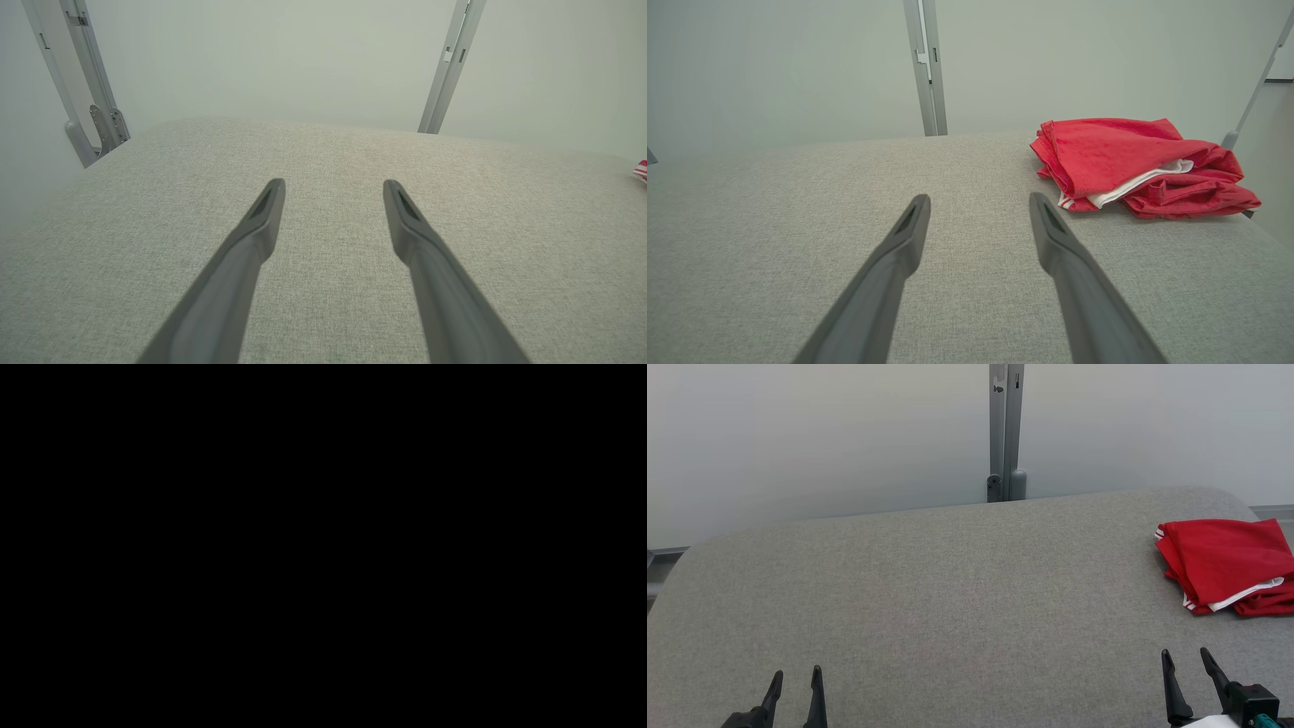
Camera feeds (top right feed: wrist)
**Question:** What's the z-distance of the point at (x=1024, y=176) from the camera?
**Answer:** ~13.3 in

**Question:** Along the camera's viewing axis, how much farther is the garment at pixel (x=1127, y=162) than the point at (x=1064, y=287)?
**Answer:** ~7.4 in

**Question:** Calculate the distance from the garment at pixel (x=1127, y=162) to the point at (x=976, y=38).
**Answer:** ~22.0 in

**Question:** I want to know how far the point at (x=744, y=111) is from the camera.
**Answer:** ~29.2 in

